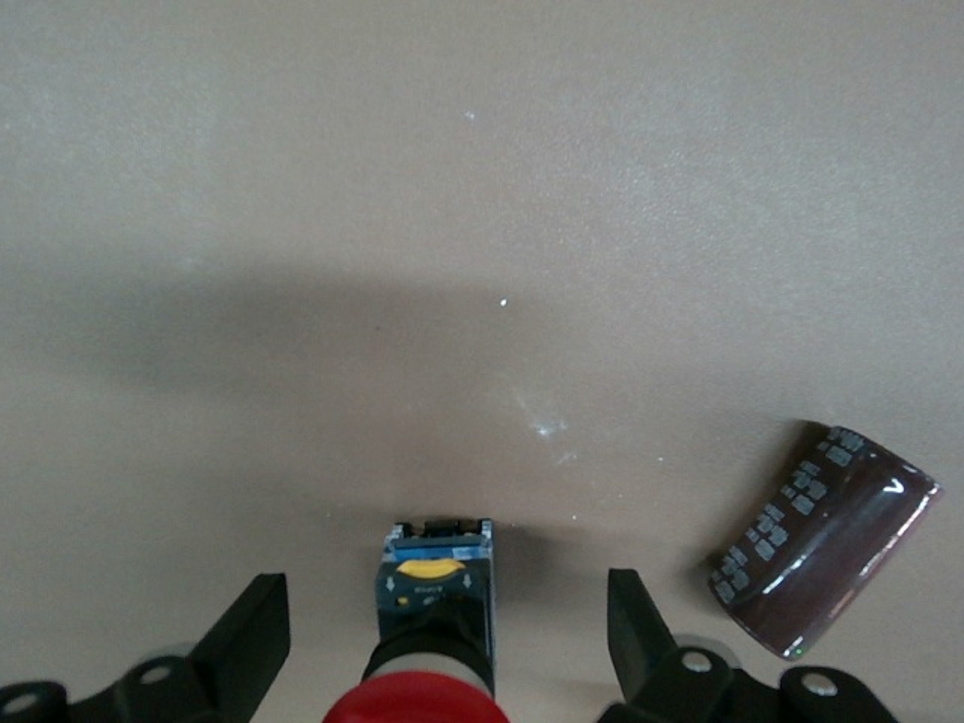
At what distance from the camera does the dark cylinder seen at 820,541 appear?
It's 155 millimeters away.

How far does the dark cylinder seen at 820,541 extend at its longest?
61 millimeters.

